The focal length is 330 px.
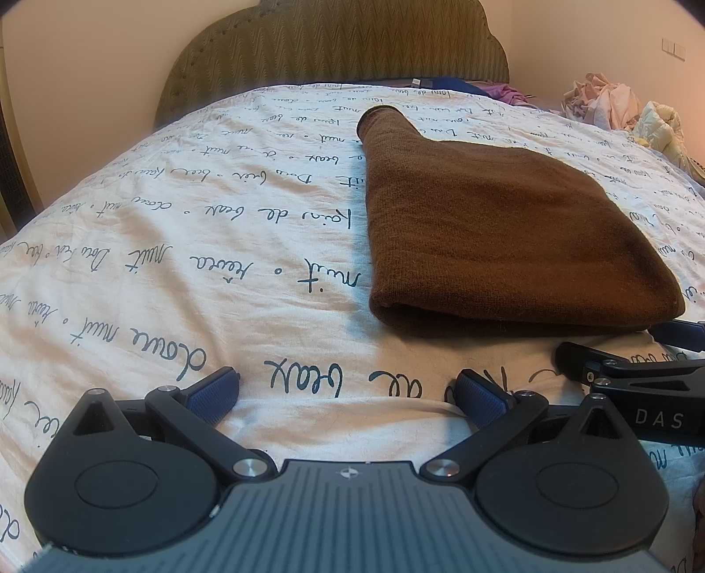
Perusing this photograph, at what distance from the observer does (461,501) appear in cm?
5.1

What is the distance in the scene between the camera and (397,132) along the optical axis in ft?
0.86

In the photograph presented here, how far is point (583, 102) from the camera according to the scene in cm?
75.7

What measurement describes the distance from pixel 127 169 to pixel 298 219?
25.2cm

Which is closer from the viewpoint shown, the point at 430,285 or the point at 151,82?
the point at 430,285

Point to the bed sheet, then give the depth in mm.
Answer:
(176, 265), 186 mm

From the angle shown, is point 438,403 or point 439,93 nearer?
point 438,403

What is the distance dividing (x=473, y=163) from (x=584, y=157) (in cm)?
35.8

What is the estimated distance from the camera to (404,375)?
142 millimetres

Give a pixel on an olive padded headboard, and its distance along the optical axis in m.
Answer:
(335, 49), 0.947 m

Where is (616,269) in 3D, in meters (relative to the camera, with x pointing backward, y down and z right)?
(-0.152, -0.015, 0.166)

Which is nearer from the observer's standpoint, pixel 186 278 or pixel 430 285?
pixel 430 285

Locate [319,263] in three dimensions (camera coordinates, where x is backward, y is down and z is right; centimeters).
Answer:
(-19.2, -1.8, -1.6)

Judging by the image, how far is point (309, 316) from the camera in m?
0.16

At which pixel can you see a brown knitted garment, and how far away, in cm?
(494,229), 18.1 cm

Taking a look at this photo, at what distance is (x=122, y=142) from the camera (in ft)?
2.33

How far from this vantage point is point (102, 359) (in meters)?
0.13

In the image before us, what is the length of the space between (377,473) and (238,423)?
0.256ft

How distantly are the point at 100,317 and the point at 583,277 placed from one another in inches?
11.00

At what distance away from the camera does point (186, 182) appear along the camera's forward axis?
0.27 metres
